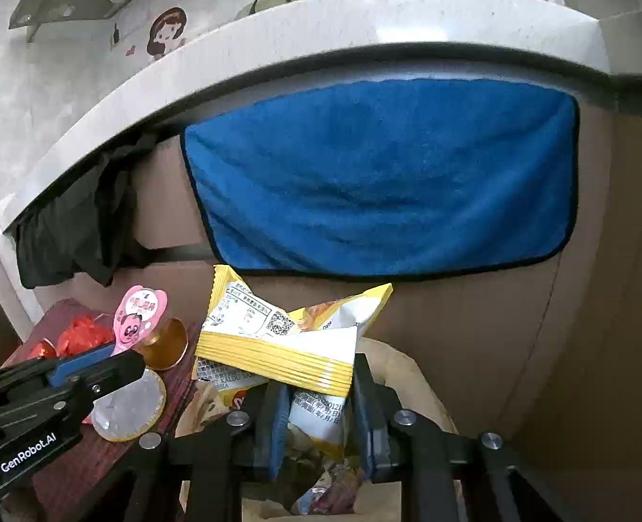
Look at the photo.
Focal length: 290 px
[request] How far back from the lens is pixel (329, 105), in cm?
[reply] 20.5 centimeters.
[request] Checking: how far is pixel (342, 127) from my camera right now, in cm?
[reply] 21.0 centimeters.
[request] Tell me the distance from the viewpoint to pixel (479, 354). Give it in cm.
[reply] 28.9 centimeters.
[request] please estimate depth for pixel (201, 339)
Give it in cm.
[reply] 12.2 centimeters.
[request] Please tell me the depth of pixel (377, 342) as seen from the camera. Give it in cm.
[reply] 29.0 centimeters.
